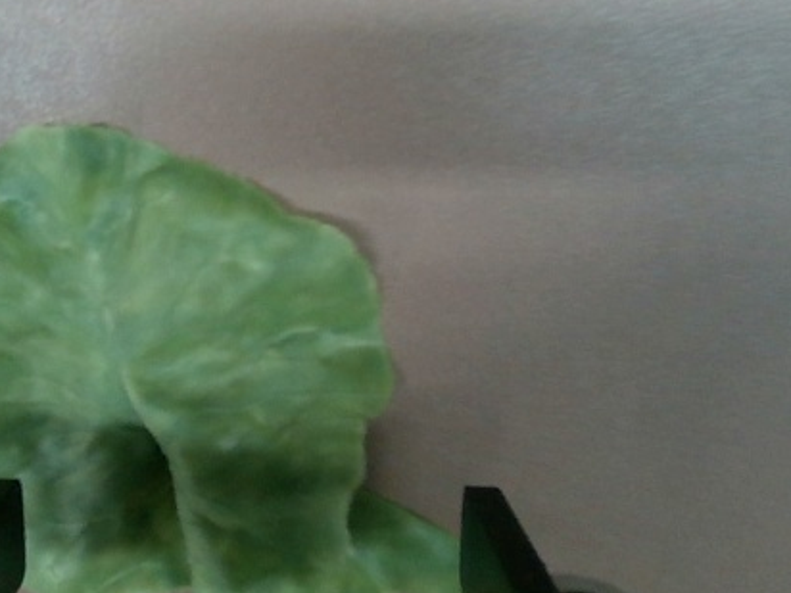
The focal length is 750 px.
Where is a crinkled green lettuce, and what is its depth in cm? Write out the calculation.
Location: (106, 327)
Opposite edges: (26, 580), (349, 243)
Size in pixels = √((349 - 26)² + (580 - 243)²) = 467 px
True size ≈ 9.9 cm
Distance from the camera = focal length · true size / size in pixels = 750 · 9.9 / 467 = 15.9 cm
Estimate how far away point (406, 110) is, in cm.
14.7
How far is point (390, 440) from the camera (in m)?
0.16
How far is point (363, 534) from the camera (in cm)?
16.2
